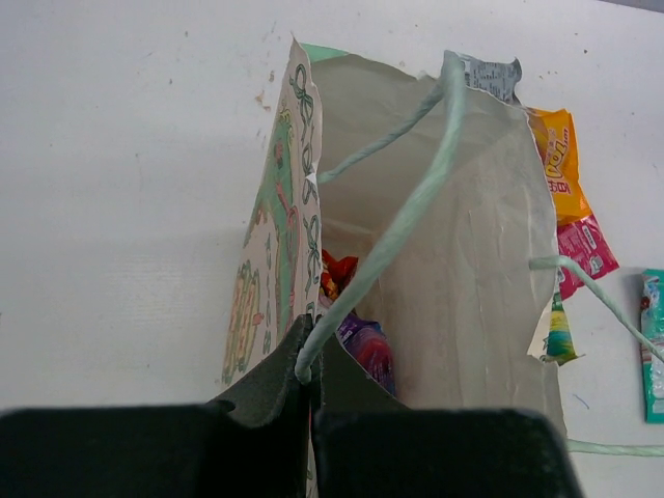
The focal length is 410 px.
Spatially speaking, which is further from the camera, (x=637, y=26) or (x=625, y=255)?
(x=637, y=26)

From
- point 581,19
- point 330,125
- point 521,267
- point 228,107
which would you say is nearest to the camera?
point 521,267

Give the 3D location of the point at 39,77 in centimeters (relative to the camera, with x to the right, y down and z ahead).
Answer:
(-29.9, -17.5, 40.0)

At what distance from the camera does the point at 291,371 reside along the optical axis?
0.096 m

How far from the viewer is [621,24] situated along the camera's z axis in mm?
604

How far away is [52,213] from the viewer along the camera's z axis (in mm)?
373

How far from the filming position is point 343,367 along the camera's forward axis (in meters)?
0.099

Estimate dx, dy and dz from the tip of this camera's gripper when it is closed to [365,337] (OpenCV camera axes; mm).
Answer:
(30, 44, 176)

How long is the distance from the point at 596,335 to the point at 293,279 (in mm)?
452

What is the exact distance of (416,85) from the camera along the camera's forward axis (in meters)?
0.205

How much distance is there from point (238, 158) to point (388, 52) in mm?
236

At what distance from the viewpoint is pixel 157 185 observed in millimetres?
400

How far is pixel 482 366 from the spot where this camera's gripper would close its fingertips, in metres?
0.114

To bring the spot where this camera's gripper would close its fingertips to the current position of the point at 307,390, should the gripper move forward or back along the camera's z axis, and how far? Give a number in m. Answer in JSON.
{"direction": "back", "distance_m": 0.059}

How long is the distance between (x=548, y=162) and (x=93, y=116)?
480 millimetres

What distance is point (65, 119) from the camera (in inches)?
15.59

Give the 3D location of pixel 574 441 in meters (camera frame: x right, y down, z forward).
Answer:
(0.254, 0.204, 0.431)

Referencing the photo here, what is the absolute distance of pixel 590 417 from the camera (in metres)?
0.444

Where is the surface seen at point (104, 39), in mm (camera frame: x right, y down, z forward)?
(-248, -225, 423)

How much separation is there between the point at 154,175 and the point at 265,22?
0.228 m

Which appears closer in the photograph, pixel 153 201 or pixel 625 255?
pixel 153 201

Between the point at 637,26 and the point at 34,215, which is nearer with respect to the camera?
the point at 34,215

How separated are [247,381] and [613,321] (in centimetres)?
52.7

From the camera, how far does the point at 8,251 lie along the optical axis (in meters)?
0.359

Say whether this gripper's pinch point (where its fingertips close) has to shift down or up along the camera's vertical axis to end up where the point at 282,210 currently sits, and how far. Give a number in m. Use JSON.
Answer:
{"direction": "up", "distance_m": 0.044}

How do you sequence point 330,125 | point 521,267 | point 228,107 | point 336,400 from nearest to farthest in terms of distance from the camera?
point 336,400
point 521,267
point 330,125
point 228,107

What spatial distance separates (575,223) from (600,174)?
0.093 meters
